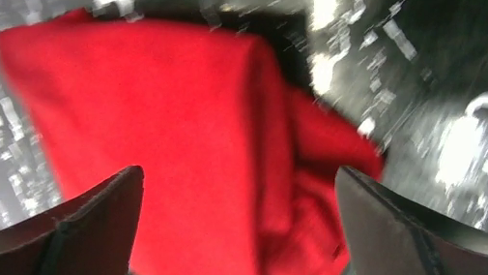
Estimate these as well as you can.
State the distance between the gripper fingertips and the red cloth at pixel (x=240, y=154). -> 3.4 centimeters
